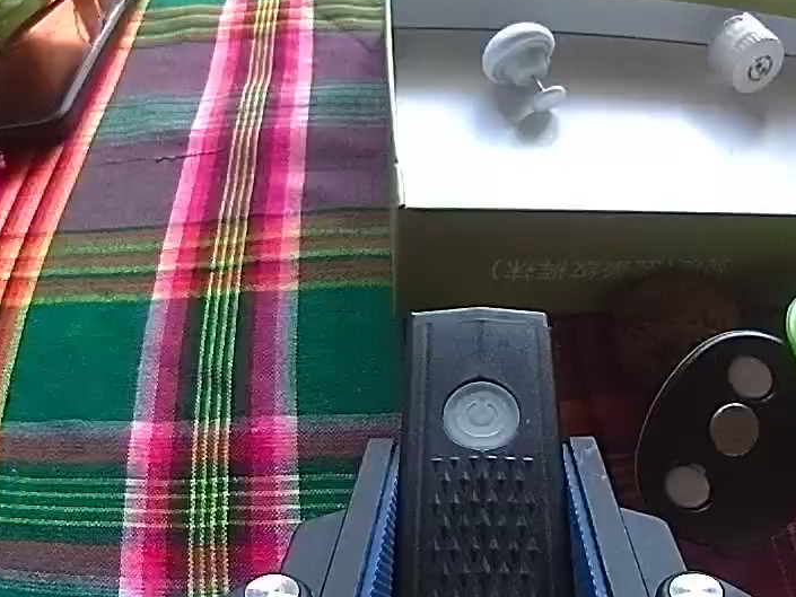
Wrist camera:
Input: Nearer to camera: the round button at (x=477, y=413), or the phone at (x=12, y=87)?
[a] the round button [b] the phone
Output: a
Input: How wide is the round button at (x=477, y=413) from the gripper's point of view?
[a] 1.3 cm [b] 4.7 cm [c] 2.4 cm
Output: a
